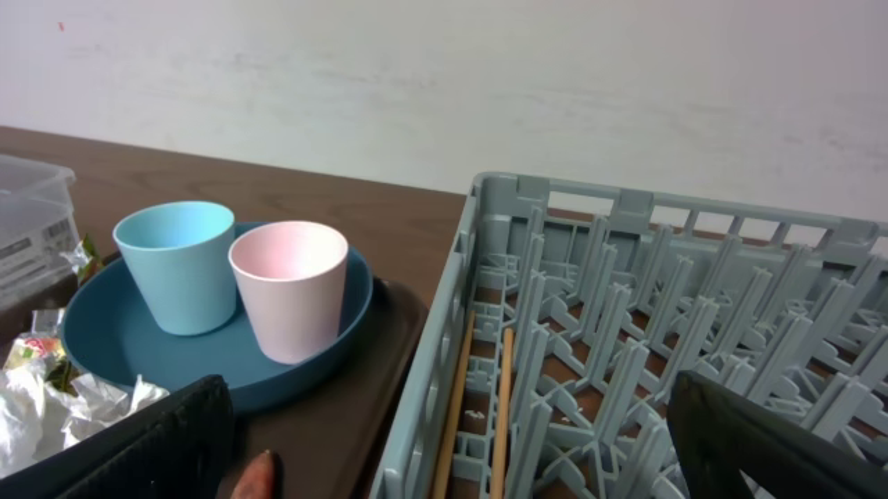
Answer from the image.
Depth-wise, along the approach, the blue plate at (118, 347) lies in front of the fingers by 7 inches.
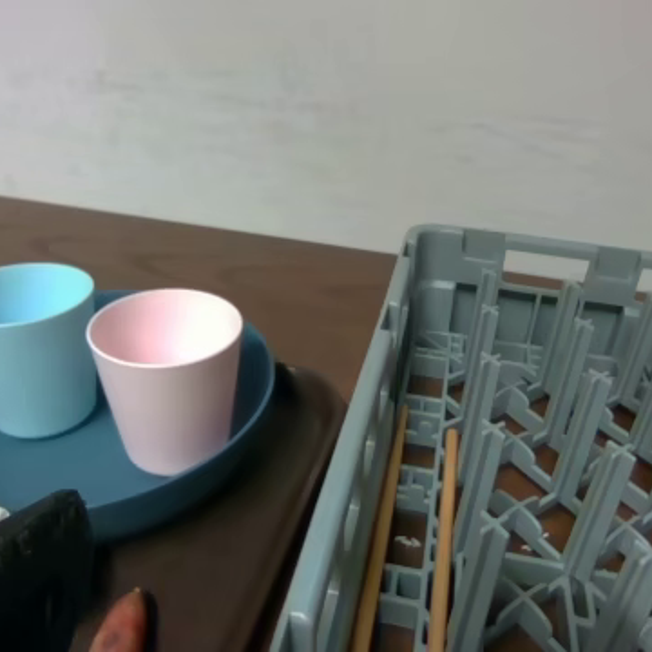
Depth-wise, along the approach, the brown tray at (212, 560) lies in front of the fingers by 5 inches.
